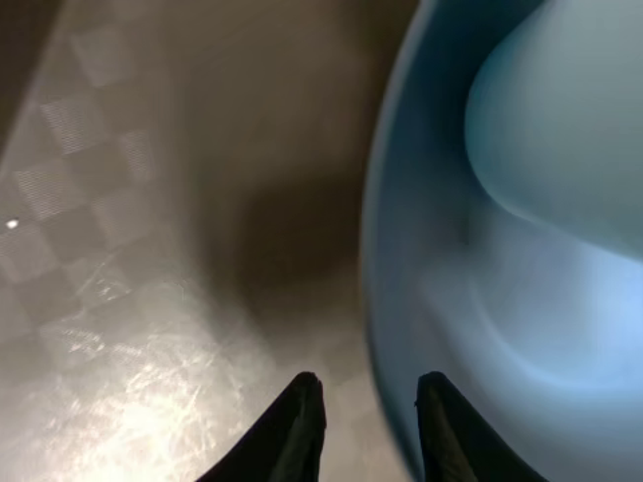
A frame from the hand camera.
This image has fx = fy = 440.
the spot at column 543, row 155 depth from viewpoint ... 7.9 centimeters
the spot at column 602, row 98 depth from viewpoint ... 5.8 centimeters
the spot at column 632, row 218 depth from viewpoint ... 6.3 centimeters
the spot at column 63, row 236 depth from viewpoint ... 11.7 centimeters
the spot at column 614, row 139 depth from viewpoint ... 5.8 centimeters
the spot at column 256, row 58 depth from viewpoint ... 11.7 centimeters
